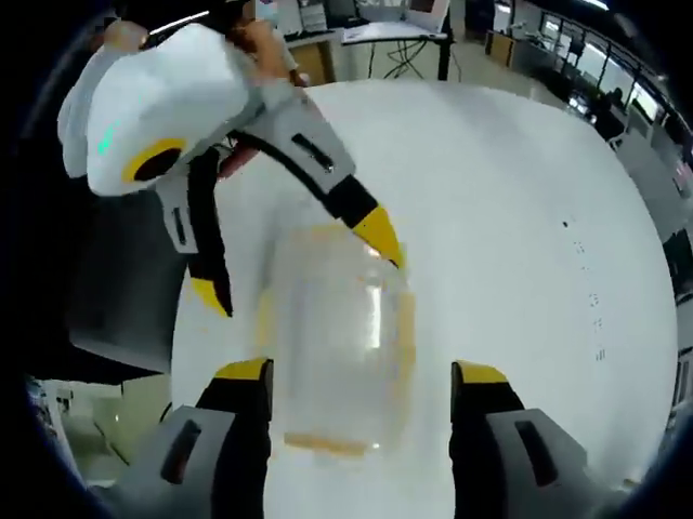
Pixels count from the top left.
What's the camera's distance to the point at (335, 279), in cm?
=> The camera is 25.2 cm from the point at (335, 279).
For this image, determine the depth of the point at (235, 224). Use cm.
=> 30.3 cm.
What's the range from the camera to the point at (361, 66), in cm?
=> Its depth is about 148.0 cm.
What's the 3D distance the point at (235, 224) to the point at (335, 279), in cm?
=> It's about 17.9 cm.
